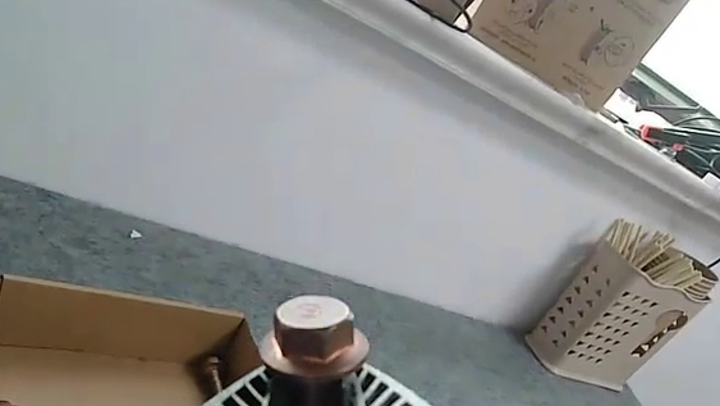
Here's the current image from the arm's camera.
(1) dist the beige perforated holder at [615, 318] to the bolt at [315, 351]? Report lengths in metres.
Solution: It comes to 0.641 metres.
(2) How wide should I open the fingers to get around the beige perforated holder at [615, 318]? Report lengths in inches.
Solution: 5.4 inches or so.
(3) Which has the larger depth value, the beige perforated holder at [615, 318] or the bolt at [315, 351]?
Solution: That's the beige perforated holder.
